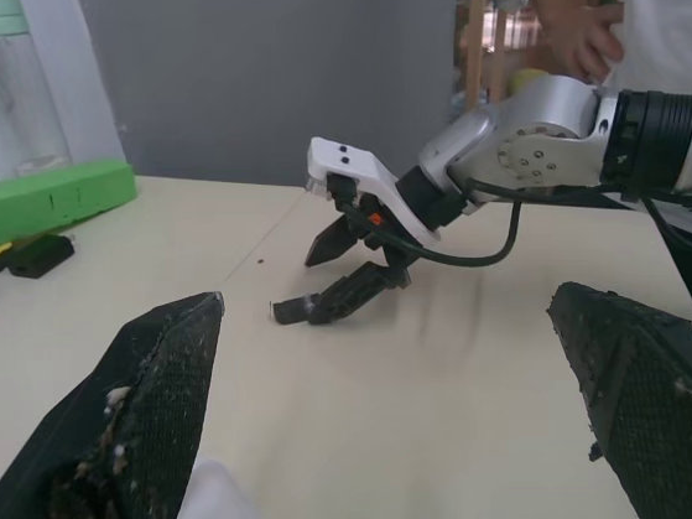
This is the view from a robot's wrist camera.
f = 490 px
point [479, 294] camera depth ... 40 centimetres
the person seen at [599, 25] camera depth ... 54 centimetres
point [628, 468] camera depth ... 7 centimetres
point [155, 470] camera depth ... 7 centimetres
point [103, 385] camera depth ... 6 centimetres
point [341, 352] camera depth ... 35 centimetres
